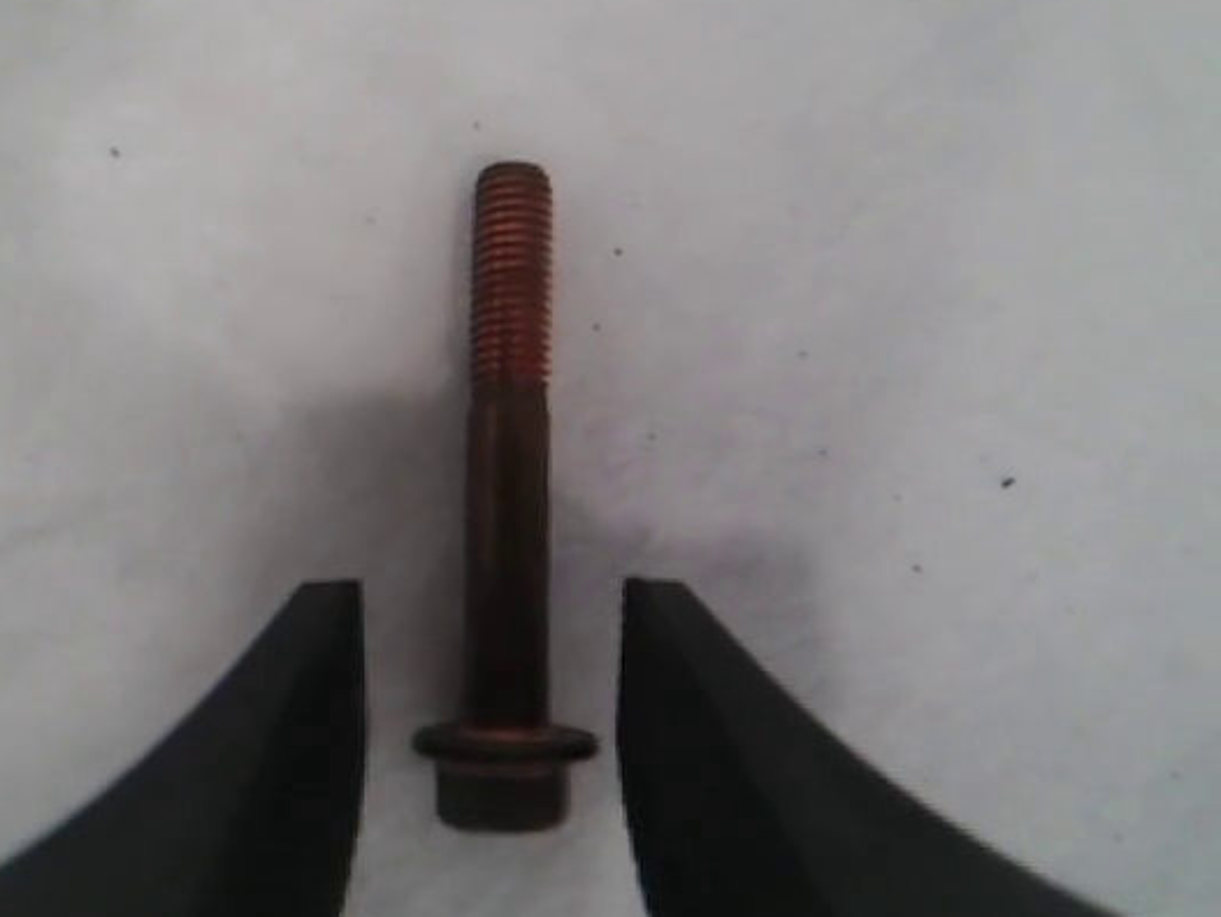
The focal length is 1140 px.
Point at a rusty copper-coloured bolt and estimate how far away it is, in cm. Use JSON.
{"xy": [502, 757], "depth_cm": 11.5}
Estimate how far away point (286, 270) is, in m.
0.128
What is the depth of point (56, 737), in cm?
12.0
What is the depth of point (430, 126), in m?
0.132
